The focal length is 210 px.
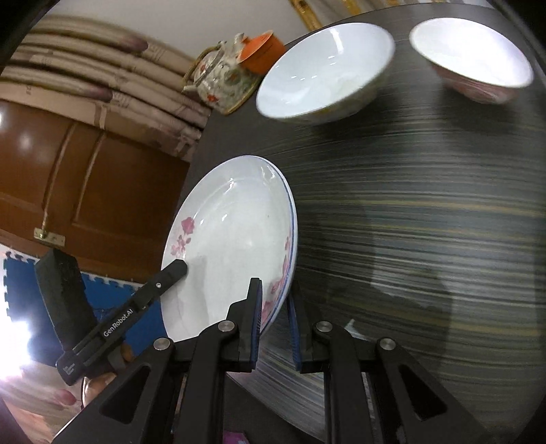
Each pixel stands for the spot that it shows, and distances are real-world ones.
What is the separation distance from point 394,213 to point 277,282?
96 mm

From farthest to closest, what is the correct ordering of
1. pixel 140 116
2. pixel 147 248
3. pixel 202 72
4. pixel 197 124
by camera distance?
pixel 147 248
pixel 197 124
pixel 140 116
pixel 202 72

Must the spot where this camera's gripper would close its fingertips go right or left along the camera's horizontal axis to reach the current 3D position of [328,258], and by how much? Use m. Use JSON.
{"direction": "right", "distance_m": 0.043}

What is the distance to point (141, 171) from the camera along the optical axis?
768 mm

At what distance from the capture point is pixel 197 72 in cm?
30.1

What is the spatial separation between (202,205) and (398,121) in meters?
0.204

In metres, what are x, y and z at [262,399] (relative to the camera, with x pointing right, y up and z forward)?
(-0.009, -0.167, 0.163)

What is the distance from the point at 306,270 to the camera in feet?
0.570

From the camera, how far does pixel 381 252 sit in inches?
5.29

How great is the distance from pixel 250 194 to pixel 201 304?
11.0 centimetres

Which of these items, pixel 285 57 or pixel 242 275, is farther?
pixel 285 57

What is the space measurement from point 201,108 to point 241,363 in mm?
891

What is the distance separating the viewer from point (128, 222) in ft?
2.521

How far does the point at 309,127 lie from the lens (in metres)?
0.213

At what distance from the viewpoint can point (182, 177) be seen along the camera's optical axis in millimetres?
898

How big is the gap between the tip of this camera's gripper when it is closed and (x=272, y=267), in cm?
1.9

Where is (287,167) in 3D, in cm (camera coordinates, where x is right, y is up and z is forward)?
(1.7, 7.1, 22.1)

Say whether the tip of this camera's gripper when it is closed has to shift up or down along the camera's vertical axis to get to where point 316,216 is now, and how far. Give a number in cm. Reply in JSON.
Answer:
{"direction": "up", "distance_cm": 5.1}

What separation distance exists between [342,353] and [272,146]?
9.54 inches

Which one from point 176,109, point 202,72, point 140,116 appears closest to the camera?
point 202,72

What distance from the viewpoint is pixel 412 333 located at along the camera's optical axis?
0.103m

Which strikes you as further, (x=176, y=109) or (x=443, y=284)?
(x=176, y=109)

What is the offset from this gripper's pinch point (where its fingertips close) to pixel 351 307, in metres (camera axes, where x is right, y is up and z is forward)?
(0.056, -0.018, 0.009)

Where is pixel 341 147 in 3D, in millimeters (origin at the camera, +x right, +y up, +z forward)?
(64, 79, 178)

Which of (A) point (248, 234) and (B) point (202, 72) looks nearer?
(A) point (248, 234)

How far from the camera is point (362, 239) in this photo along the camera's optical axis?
147 millimetres

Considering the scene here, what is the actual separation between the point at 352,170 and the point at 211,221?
138 millimetres
